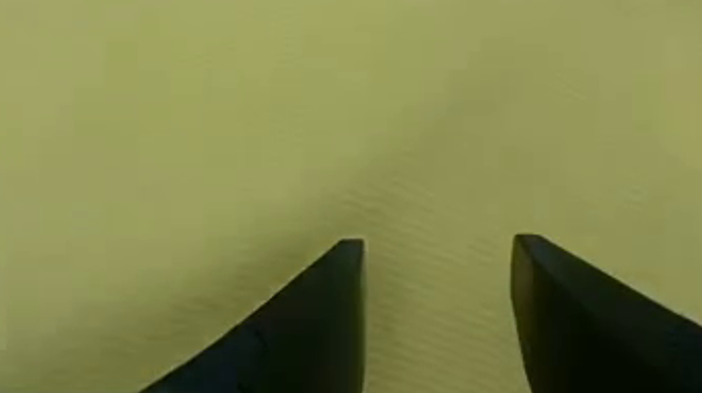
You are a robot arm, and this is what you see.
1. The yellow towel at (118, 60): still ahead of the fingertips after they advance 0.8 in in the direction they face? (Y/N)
Y
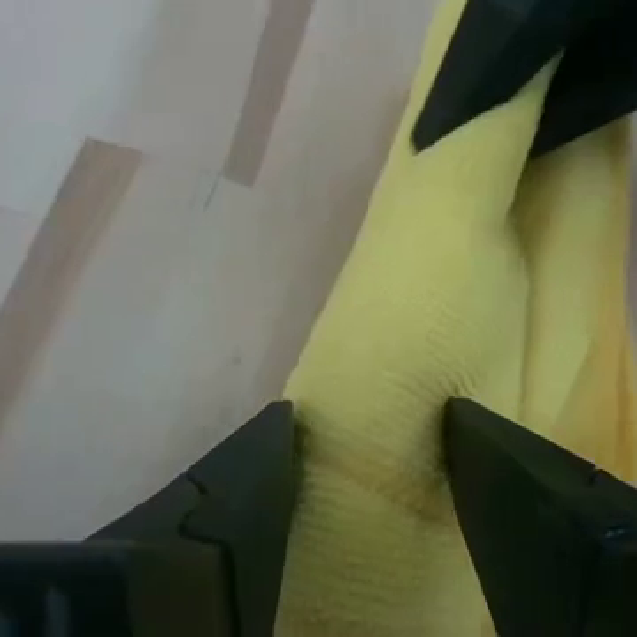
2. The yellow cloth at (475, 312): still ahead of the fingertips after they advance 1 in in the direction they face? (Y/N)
N
